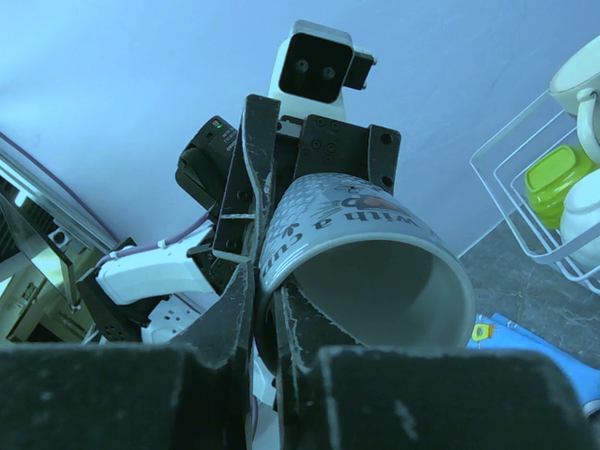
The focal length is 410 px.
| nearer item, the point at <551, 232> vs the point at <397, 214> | point at <397, 214> |
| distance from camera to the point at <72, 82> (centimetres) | 72.7 |
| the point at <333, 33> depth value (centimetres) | 26.1 |
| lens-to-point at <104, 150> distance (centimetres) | 77.3 |
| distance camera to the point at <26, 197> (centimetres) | 80.7 |
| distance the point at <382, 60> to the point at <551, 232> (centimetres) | 35.5 |
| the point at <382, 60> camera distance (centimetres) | 66.1 |
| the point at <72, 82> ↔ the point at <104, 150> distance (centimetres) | 13.5 |
